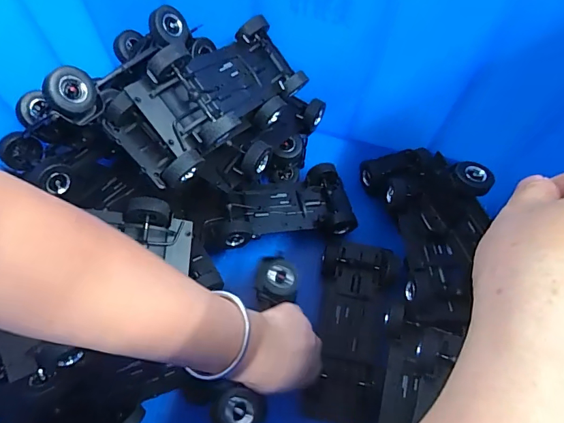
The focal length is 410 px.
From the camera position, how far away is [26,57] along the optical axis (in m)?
0.423

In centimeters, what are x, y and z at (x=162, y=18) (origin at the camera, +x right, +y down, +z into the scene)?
(-11.7, -19.0, 40.7)

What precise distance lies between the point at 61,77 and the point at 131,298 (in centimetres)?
21.3

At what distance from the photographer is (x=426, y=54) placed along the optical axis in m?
0.429

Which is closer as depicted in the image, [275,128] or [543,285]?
[543,285]

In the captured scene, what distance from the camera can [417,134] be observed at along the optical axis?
52.7cm

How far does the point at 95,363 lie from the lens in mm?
387

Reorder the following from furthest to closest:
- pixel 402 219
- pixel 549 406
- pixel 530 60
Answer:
pixel 402 219, pixel 530 60, pixel 549 406

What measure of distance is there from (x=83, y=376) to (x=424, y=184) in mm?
394

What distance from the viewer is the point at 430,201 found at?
453 mm

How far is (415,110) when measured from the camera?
49.8cm

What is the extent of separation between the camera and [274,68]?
17.88 inches

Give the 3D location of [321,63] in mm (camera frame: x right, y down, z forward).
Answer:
(46, -175, 490)

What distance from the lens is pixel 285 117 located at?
0.478 m

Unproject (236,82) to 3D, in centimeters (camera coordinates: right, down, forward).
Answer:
(-4.6, -13.1, 42.1)

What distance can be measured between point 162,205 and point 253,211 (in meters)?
0.124

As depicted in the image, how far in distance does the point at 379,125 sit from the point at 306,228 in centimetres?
17.2

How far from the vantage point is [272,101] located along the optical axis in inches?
17.24

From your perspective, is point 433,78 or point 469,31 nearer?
point 469,31

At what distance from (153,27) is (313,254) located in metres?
0.296

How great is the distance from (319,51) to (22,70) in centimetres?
31.5

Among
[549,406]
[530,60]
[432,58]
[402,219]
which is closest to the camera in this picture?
[549,406]

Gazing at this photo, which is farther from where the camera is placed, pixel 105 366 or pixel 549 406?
pixel 105 366
